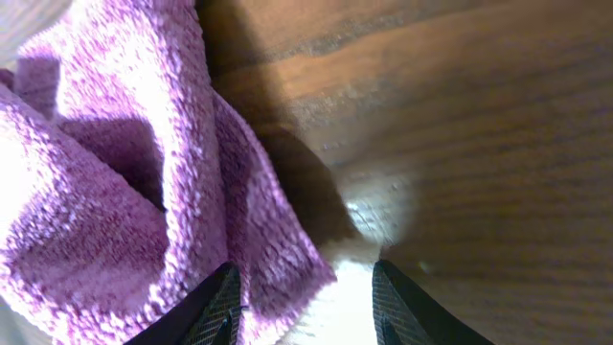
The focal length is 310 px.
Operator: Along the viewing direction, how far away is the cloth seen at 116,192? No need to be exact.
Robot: ~11 centimeters
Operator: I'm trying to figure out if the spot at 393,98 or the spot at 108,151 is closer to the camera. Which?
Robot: The spot at 393,98
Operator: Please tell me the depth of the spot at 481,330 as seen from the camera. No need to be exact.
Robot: ~8 centimeters
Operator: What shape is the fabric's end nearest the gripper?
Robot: A pointed corner.
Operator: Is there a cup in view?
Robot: No, there isn't.
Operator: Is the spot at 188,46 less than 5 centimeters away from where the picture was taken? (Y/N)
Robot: N
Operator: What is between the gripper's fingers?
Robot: The tip of a purple cloth is at the gap between the fingers, though it isn't clear whether they are gripping it.
